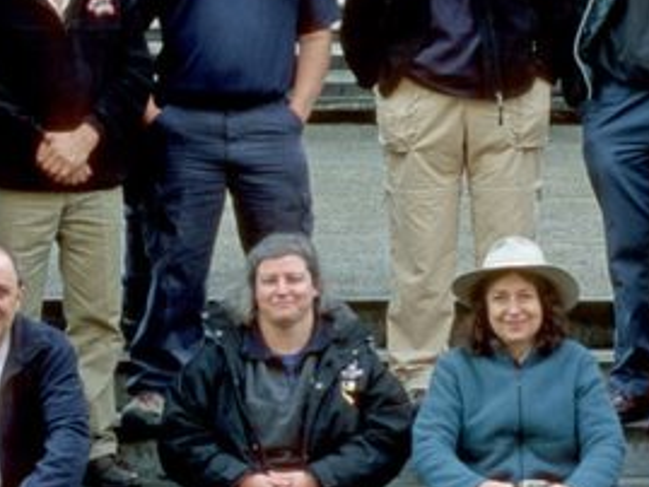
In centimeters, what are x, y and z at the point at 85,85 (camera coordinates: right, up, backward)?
(-70, 47, -715)

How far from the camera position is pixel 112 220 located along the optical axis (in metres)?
7.27

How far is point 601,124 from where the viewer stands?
295 inches

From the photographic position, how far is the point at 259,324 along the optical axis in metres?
6.77

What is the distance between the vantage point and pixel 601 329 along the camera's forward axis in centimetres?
821

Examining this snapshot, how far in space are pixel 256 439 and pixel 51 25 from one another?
4.57ft

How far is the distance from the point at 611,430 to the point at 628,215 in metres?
1.04

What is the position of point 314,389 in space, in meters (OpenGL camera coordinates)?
(-0.03, -0.41, -6.69)

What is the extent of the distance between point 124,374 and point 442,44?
149cm

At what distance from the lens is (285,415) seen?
6679mm

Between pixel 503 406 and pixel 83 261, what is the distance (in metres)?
1.39

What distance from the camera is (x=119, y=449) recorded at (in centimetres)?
746

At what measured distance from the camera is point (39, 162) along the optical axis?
23.3ft

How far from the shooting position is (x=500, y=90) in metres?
7.51

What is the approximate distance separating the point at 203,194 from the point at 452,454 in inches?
51.4

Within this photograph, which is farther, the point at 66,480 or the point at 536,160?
the point at 536,160

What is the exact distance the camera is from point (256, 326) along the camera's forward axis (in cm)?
677

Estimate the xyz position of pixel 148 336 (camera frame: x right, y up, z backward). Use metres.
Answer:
(-0.55, -0.29, -7.51)

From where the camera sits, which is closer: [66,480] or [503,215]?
[66,480]

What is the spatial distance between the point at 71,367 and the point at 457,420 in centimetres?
107
